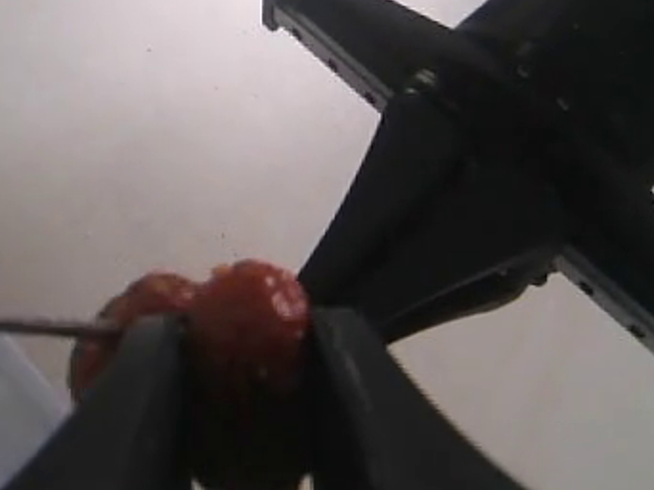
measured depth of the surface at (544, 157): 21.5 centimetres
the surface at (245, 87) depth beyond the surface at (377, 186): 15.0 centimetres
depth order the surface at (161, 194) vs the surface at (442, 437) - farther: the surface at (161, 194)
depth of the surface at (335, 383): 10.3 centimetres
3D distance between the surface at (544, 157) and the surface at (377, 186): 3.7 centimetres
